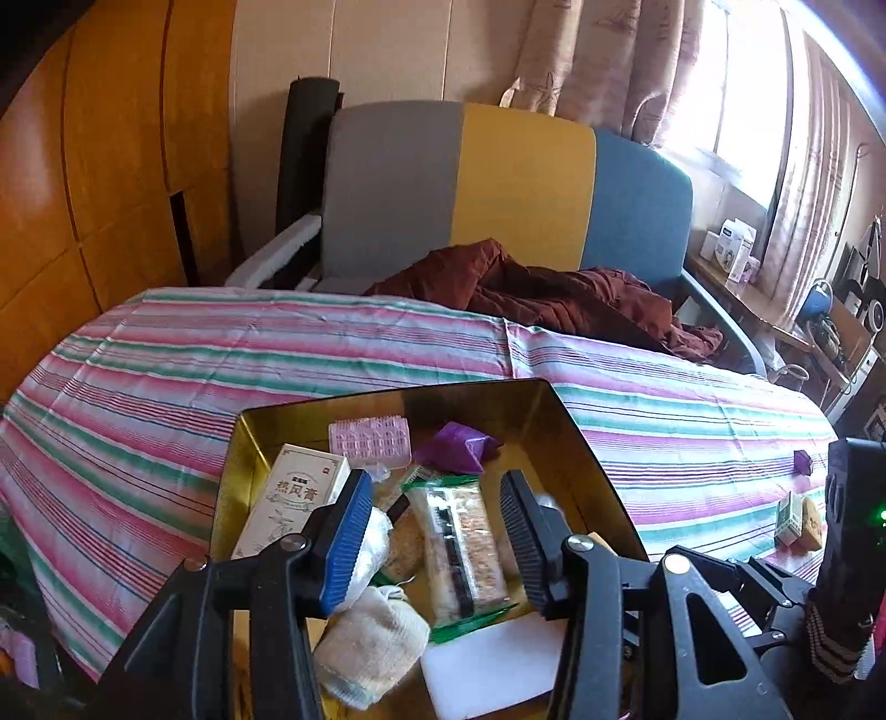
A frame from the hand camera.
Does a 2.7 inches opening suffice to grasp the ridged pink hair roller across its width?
Yes.
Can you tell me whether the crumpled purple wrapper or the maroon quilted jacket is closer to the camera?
The crumpled purple wrapper.
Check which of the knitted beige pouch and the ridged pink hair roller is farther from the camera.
The ridged pink hair roller.
